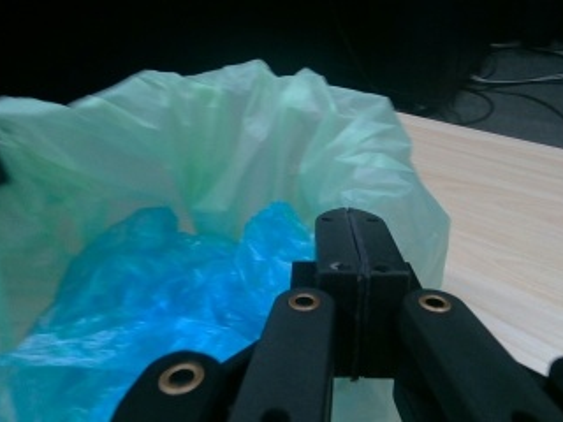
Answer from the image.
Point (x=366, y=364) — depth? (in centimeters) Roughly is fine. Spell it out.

eight centimetres

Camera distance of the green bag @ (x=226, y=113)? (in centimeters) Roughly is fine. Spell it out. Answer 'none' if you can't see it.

twenty centimetres

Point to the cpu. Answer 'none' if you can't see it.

none

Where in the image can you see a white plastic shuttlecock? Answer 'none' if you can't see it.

none

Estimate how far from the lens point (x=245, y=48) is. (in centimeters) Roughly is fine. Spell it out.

one hundred twenty-five centimetres

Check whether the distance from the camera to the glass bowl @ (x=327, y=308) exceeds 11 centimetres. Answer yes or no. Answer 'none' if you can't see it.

none

